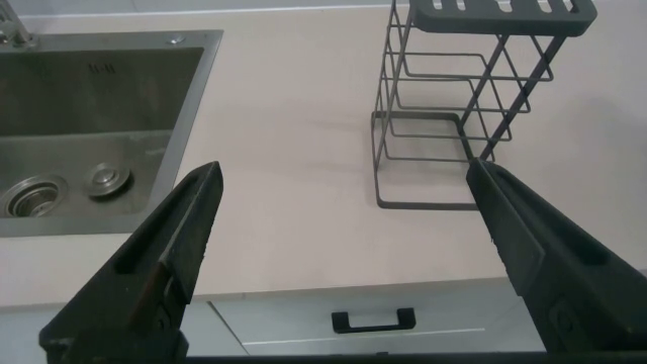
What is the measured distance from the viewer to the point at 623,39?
0.573 m

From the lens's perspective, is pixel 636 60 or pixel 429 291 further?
pixel 636 60

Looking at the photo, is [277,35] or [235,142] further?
[277,35]

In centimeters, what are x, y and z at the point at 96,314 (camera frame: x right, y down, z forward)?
(-4.6, 2.6, 6.6)

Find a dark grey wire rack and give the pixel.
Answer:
(506, 23)

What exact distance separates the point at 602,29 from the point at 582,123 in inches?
12.82

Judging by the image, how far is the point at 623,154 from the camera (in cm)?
38.4

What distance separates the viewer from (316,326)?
0.411m

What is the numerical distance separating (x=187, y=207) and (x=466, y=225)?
0.918ft

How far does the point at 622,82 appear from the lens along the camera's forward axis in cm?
48.6

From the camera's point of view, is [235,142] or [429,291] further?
[235,142]

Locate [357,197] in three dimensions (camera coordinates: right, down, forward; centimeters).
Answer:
(3.5, 0.9, 33.3)

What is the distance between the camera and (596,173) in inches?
14.26

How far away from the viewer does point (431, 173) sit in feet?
1.153

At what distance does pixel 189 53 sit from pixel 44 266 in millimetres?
397

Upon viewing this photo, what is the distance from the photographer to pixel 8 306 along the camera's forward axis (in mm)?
267

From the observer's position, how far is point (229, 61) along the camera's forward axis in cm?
50.7

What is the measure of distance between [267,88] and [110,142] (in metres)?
0.387
